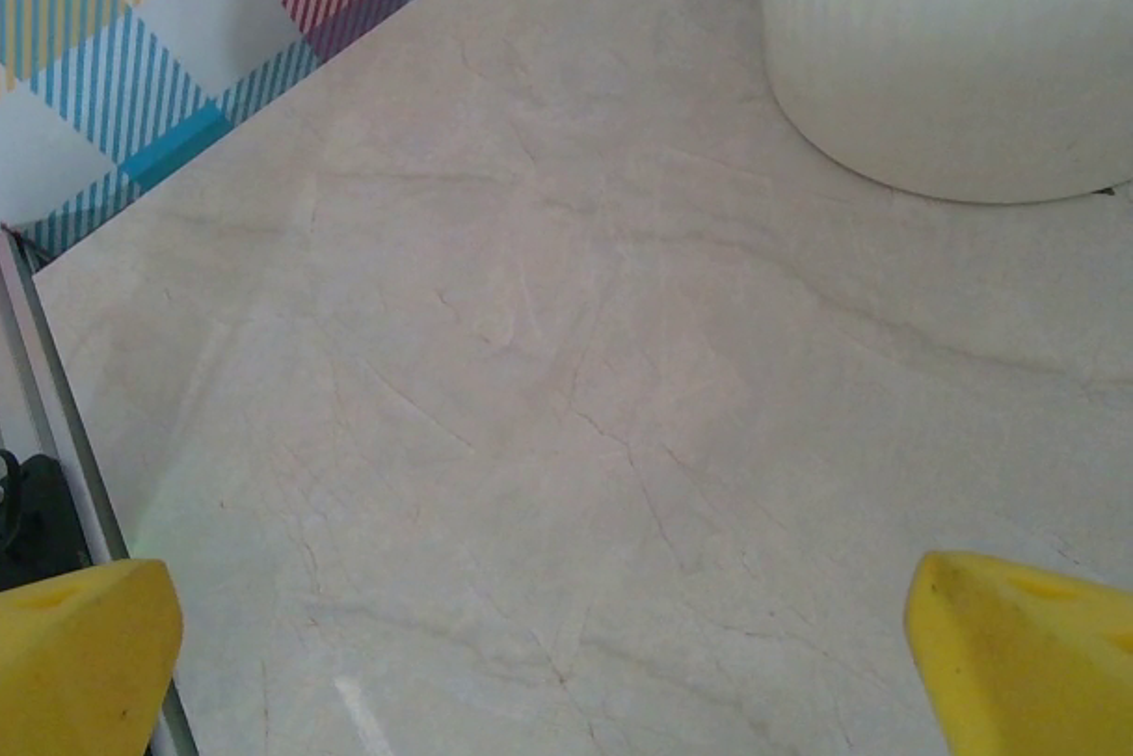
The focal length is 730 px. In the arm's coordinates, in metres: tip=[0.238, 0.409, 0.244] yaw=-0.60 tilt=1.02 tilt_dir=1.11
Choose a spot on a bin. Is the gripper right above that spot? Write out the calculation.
Bin: at (947, 38)
Spot straight below the gripper: (673, 702)
Offset right in the picture ~ 0.138 m
Offset up in the picture ~ 0.222 m
Picture right, in the arm's axes = (cos(yaw), sin(yaw)) = (cos(-0.60), sin(-0.60)) = (0.825, -0.565)
Picture up, in the arm's axes = (-sin(yaw), cos(yaw)) = (0.565, 0.825)
Move = offset right * picture right + offset up * picture up = 0.138 * (0.825, -0.565) + 0.222 * (0.565, 0.825) = (0.239, 0.105) m
New position = tip + move = (0.238, 0.409) + (0.239, 0.105) = (0.477, 0.514) m
Length of the move = sqrt(0.239**2 + 0.105**2) = 0.261 m
Lined up (within 0.02 m)? 0.261 >= 0.02, so no
